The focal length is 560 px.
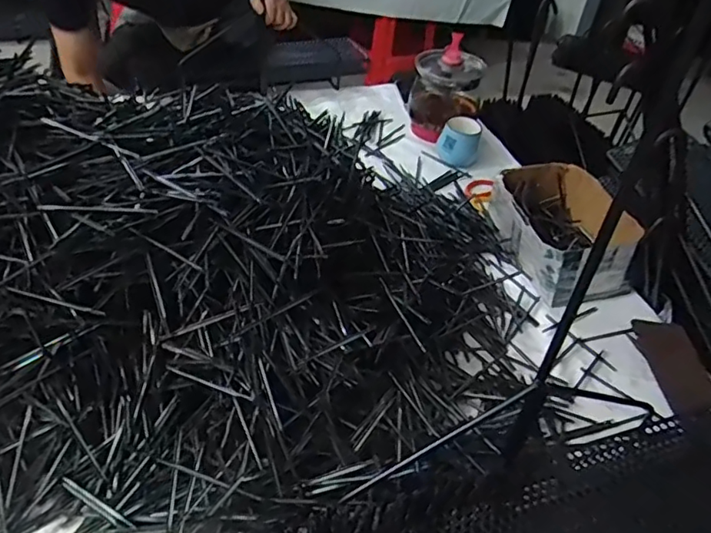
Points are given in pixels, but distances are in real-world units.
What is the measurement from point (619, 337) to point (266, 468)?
1.978 feet

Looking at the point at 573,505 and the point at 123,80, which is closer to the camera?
the point at 573,505

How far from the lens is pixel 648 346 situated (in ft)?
2.954

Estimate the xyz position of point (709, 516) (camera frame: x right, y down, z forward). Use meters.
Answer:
(0.412, 0.291, 0.646)

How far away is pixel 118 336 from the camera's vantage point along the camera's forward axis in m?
0.729

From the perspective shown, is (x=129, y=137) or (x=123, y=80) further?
(x=123, y=80)

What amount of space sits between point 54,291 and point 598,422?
29.43 inches

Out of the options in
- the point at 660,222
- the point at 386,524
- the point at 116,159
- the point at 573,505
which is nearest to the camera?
the point at 386,524

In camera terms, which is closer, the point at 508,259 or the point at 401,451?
the point at 401,451

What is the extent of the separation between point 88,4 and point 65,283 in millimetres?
1083

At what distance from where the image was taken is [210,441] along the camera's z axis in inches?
26.00

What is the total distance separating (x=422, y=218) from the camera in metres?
1.058

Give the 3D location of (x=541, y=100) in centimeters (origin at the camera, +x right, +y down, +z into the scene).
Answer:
(65.3, -58.2, 195.2)

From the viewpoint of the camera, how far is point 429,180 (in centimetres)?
123.0

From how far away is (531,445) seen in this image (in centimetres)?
72.2

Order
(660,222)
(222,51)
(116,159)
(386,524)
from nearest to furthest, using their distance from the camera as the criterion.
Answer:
(386,524) → (116,159) → (660,222) → (222,51)

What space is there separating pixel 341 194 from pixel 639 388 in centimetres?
54.6

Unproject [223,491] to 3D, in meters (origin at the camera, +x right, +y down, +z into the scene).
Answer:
(-0.153, 0.260, 0.643)

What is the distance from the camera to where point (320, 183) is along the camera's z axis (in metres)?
0.779

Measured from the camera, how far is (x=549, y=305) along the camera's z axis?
0.964 metres

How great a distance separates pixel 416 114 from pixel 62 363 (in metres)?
1.002

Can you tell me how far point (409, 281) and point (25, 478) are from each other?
0.551 m

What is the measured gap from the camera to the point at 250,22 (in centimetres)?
149.3
